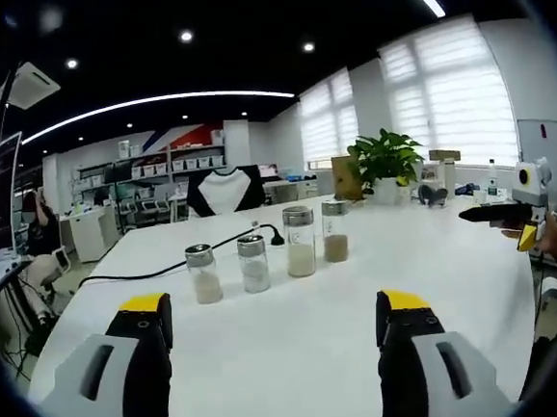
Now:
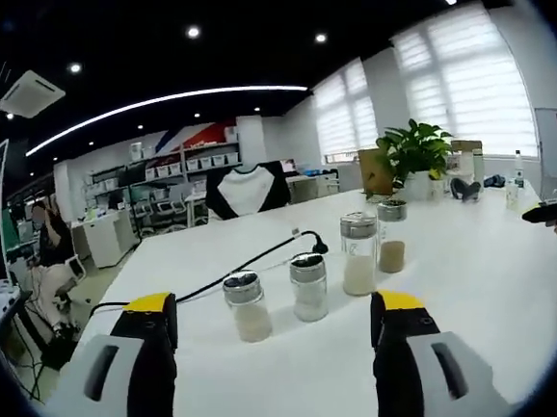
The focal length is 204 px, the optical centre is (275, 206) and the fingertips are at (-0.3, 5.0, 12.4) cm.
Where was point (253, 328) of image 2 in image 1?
[206, 289]
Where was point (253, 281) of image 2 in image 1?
[206, 250]
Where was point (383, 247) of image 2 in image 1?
[327, 239]
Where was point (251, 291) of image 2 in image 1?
[205, 258]
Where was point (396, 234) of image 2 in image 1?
[341, 229]
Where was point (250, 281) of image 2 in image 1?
[203, 249]
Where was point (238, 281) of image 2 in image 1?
[194, 249]
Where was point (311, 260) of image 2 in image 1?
[253, 238]
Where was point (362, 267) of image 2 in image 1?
[303, 253]
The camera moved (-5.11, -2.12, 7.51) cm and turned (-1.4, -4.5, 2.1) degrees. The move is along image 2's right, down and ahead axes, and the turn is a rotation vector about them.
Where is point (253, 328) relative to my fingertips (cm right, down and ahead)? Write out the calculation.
Match in image 1: (206, 289)
Lens distortion: too large to triangulate
Estimated depth ≈ 21.5 cm
Right of the camera ≈ -2.6 cm
Down from the camera ≈ 15.0 cm
Offset = (right, down, depth) - fingertips = (-2.6, 15.0, 21.5) - (-0.3, 5.0, 12.4) = (-2.3, 10.0, 9.1) cm
Is that point where the fingertips would close? no
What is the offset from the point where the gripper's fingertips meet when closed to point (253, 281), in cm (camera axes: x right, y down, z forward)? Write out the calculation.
Match in image 1: (206, 250)
Lens distortion: small
Without the rotation = (206, 250) rotated by (1.4, 4.5, -2.1) degrees = (225, 246)
Parallax in y = 246 - 281 = -35 px
Pixels from centre = 246 - 206 = 40 px
Depth = (focal length * move down - pixels from centre * move ahead) / parallax = (204 * (-2.12) - 40 * 7.51) / (-35) = (-432.48 - 300.4) / (-35) = -732.88 / (-35) = 20.9 cm
Right of the camera ≈ -2.3 cm
Down from the camera ≈ 8.2 cm
Offset = (right, down, depth) - fingertips = (-2.3, 8.2, 20.9) - (-0.3, 5.0, 12.4) = (-2.0, 3.2, 8.5) cm
Is that point where the fingertips would close? no
